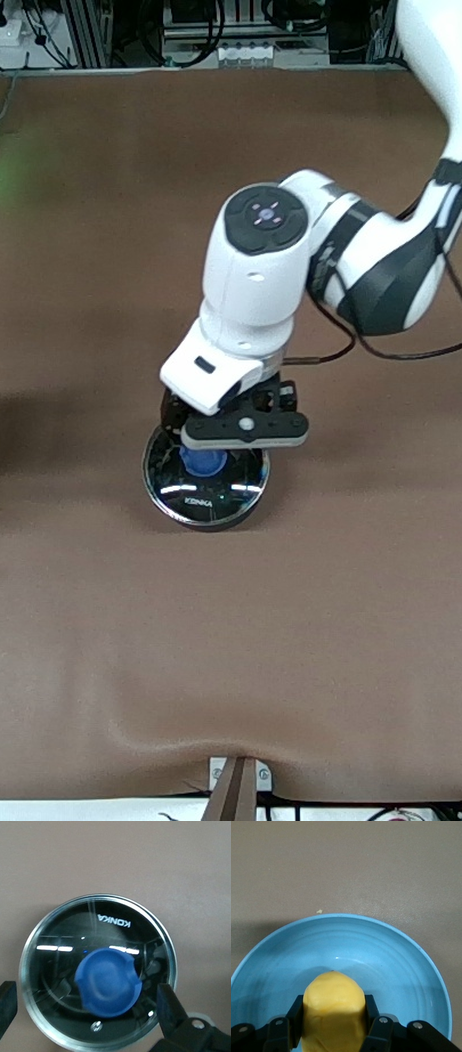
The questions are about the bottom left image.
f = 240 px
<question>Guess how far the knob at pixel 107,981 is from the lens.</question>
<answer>Roughly 21.4 centimeters</answer>
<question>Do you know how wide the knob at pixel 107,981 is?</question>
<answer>Roughly 5.5 centimeters</answer>
